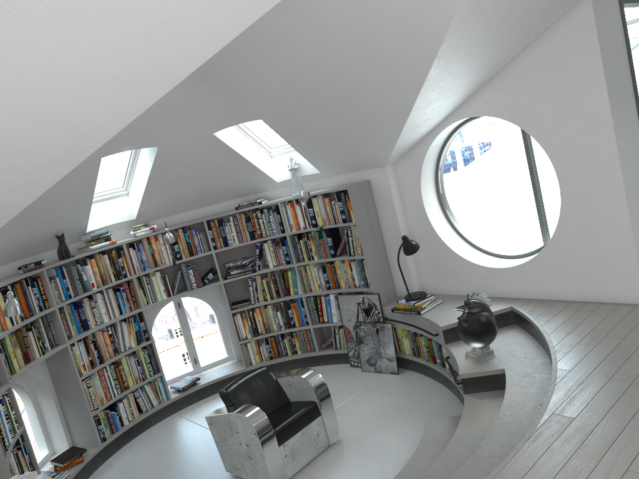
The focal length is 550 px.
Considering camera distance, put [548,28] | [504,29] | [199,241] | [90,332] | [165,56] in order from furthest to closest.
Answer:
[199,241], [90,332], [548,28], [504,29], [165,56]

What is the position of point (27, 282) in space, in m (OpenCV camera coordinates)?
(-2.76, 0.57, 5.23)

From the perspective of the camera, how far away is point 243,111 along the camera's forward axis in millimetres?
5184

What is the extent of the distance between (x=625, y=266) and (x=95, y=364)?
507 centimetres

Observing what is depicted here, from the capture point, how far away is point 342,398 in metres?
5.65

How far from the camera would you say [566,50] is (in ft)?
14.2

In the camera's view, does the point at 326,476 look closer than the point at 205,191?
Yes

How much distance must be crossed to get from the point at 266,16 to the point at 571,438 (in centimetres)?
311

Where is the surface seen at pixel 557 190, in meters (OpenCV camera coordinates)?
(16.67, -2.27, 38.72)

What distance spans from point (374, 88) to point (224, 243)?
119 inches

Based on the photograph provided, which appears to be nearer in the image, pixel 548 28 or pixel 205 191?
pixel 548 28

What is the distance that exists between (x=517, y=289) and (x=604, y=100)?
6.22 ft

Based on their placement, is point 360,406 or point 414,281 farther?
point 414,281

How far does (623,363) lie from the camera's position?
3605 mm

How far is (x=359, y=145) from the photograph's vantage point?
544cm

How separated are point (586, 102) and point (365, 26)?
199cm

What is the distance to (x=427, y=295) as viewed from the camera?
5.69 meters

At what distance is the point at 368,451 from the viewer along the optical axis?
4.59 m

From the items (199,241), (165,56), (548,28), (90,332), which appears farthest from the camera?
(199,241)

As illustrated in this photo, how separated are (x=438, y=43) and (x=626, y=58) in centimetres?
194

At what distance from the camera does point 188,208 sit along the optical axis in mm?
6669

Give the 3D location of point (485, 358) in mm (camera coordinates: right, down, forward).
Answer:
(1348, 1108, 4502)

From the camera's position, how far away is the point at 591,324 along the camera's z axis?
4291 millimetres
